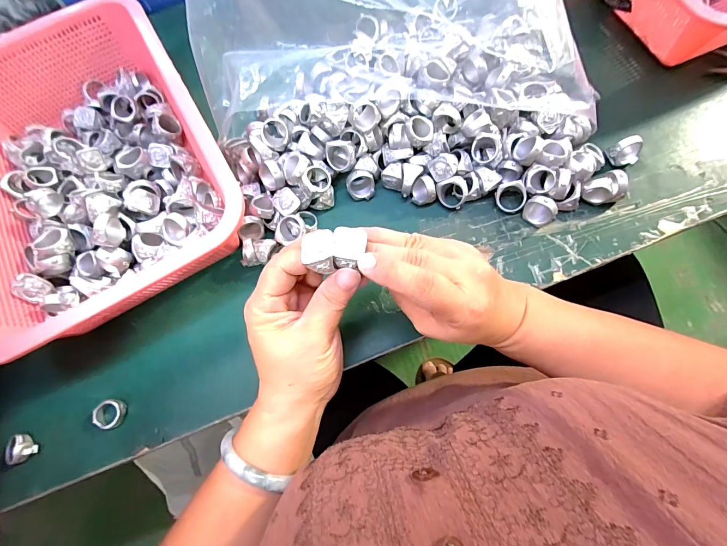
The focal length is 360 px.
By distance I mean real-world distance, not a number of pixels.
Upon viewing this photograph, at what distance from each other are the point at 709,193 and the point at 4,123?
0.694m

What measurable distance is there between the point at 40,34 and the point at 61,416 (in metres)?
0.355

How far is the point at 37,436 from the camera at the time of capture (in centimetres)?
29.9

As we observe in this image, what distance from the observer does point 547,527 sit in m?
0.153

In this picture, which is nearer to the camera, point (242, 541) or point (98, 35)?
point (242, 541)

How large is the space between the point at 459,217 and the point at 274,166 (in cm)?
17.6

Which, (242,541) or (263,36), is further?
(263,36)

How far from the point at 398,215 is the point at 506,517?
0.246 m

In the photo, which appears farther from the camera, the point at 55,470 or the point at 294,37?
the point at 294,37

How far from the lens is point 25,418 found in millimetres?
303

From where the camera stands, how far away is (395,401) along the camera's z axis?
1.271 feet

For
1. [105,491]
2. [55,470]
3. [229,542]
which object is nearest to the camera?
[229,542]

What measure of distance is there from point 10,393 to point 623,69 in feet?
2.180

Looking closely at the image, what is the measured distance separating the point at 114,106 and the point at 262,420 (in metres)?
0.352

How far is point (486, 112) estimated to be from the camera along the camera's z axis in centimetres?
31.4

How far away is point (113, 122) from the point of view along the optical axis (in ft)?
1.227

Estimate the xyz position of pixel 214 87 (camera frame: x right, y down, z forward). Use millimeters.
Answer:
(-142, -177, 340)

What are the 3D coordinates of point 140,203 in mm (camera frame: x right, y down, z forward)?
(-191, -60, 306)

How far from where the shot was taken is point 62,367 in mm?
316

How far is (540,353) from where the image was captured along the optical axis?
10.05 inches

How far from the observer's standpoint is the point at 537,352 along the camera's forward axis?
25.6 cm

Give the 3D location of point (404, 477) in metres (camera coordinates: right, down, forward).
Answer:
(0.022, 0.109, 0.190)

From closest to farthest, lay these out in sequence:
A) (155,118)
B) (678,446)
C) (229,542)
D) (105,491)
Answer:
1. (678,446)
2. (229,542)
3. (155,118)
4. (105,491)
